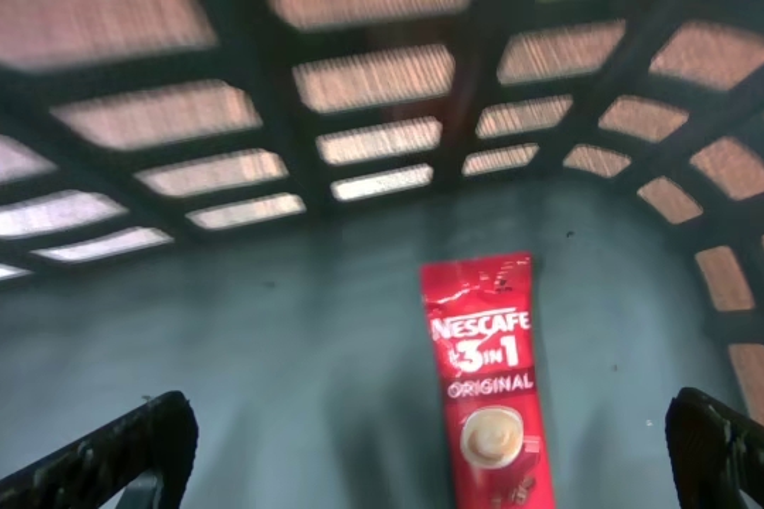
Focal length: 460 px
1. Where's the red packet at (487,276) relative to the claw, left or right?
Right.
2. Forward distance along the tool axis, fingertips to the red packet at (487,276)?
Around 2.5 inches.
